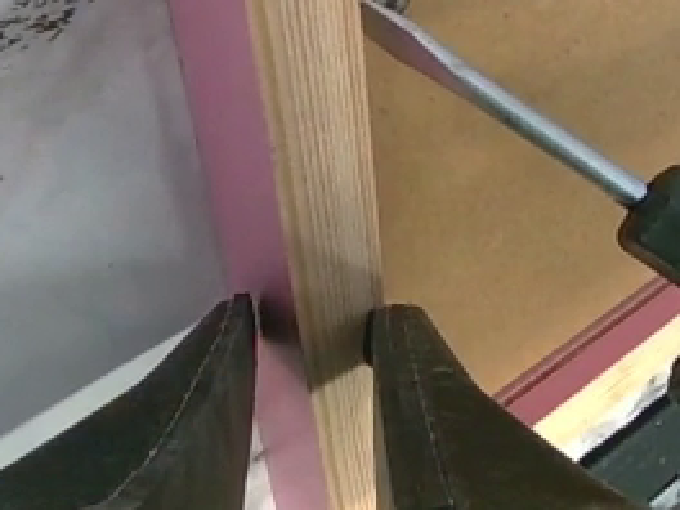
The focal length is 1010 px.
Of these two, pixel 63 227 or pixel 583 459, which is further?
pixel 583 459

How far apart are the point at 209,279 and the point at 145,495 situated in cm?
7.4

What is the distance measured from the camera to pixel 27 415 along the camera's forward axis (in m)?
0.14

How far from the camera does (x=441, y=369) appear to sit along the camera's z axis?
113mm

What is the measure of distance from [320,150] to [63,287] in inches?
1.61

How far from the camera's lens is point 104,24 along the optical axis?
0.399 ft

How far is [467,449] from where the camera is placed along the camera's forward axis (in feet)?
0.30

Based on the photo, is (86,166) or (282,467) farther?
(282,467)

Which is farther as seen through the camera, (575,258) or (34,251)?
(575,258)

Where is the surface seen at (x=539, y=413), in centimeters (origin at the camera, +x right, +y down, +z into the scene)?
(4.0, 3.2, 20.4)

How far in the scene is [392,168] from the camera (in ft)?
0.51

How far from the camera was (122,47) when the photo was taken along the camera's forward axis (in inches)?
4.91

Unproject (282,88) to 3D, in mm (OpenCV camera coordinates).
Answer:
(-7, -20, 117)

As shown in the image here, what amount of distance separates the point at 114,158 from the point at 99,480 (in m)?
0.06

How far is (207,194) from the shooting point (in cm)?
14.5

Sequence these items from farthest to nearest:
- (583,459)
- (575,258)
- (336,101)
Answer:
1. (583,459)
2. (575,258)
3. (336,101)

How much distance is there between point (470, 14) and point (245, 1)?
0.05 metres

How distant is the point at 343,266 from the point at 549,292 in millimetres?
73

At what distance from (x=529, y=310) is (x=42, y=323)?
0.10m

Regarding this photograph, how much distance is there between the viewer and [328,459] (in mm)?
160

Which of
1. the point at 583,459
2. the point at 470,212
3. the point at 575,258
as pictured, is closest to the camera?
the point at 470,212

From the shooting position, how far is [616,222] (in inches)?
7.92

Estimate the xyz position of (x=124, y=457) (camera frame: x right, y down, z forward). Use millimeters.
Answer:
(-19, 18, 91)
